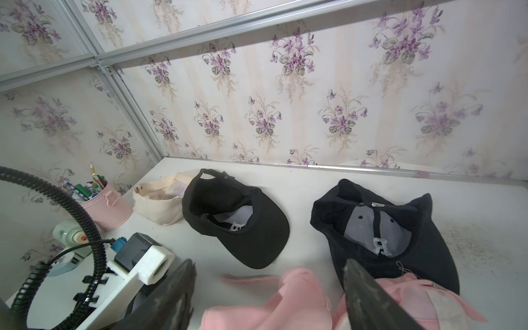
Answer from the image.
1. The black cap at <230, 211> within 300 mm of the fingers' ends?
no
